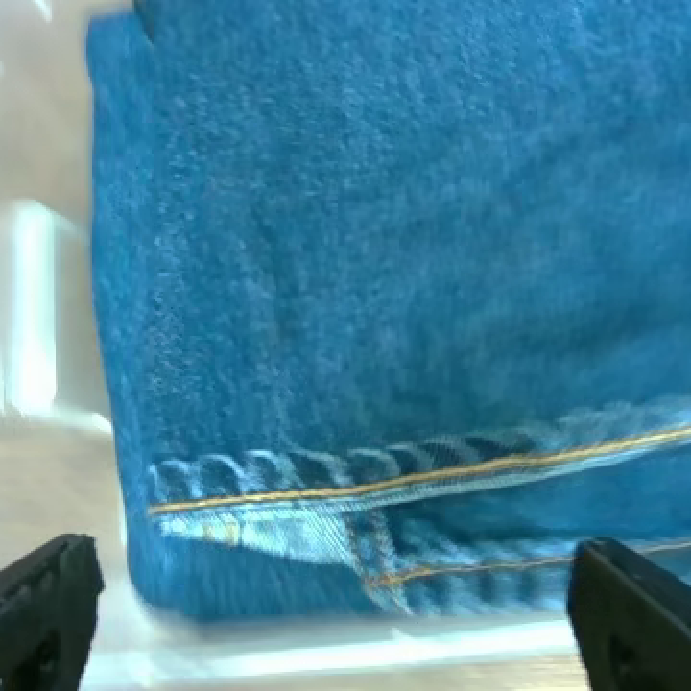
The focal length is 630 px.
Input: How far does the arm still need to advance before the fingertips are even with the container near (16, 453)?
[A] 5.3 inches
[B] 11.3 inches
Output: [A]
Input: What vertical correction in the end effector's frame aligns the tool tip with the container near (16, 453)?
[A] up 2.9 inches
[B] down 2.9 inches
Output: [B]
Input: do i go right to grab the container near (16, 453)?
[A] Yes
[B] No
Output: [B]
